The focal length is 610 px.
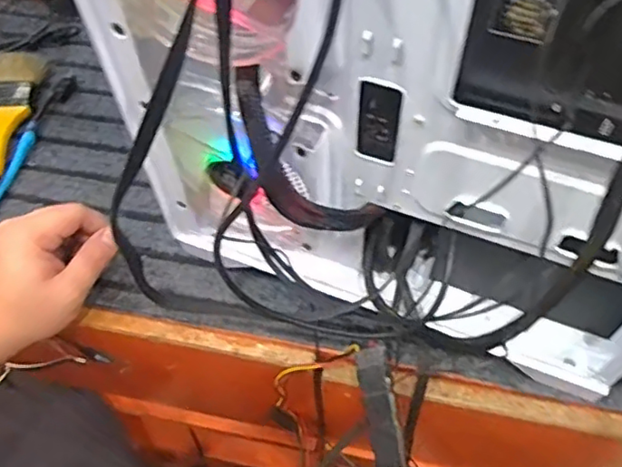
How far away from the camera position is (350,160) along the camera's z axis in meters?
0.383

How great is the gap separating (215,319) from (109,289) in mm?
98

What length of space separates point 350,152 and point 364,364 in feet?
0.468

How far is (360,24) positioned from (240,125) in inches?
3.84

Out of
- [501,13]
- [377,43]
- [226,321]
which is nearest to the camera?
[501,13]

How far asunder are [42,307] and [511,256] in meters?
0.343

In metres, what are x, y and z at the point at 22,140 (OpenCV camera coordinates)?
(-0.289, -0.093, 0.606)

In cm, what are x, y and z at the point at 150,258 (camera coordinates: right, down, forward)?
(-14.2, 2.3, 53.6)

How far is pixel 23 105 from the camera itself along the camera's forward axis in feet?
2.053

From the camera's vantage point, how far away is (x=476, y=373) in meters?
0.471

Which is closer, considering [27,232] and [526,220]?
[526,220]

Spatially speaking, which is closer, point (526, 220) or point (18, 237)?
point (526, 220)

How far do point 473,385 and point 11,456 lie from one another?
0.461 meters

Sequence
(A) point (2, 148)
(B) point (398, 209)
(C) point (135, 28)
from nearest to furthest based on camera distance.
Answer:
(C) point (135, 28), (B) point (398, 209), (A) point (2, 148)

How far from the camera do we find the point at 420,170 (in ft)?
1.191

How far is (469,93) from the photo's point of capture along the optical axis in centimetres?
30.1

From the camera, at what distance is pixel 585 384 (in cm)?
44.0

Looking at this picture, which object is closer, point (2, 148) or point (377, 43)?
point (377, 43)

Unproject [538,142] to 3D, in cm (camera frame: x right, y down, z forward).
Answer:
(11.3, -4.5, 30.7)

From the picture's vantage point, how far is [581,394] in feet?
1.496

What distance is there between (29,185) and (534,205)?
1.523ft

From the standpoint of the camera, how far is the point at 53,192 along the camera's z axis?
0.575m

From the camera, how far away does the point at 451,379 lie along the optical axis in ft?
1.539
